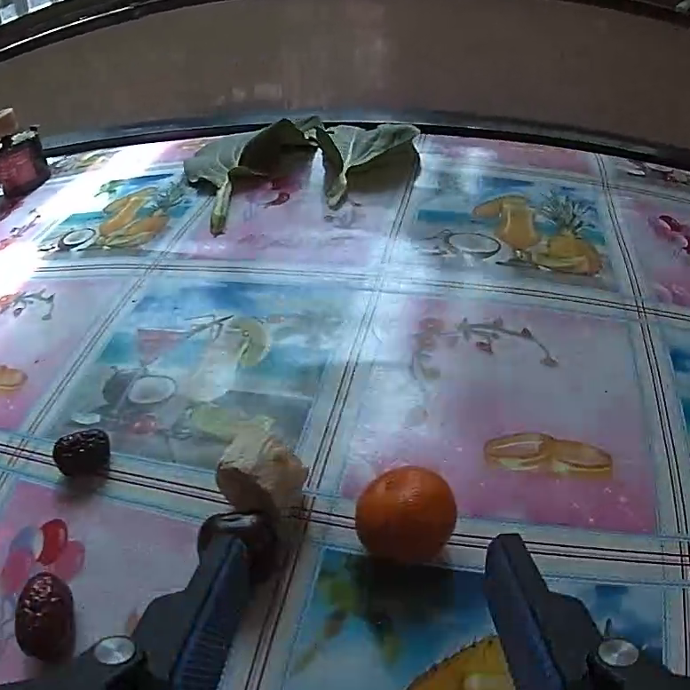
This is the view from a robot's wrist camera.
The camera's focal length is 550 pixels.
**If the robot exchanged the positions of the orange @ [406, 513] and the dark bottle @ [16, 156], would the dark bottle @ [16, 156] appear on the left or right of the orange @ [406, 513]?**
right

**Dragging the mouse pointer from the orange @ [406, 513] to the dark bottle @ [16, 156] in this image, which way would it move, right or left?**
left

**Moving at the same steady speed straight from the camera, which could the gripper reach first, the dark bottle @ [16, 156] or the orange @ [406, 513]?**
the orange

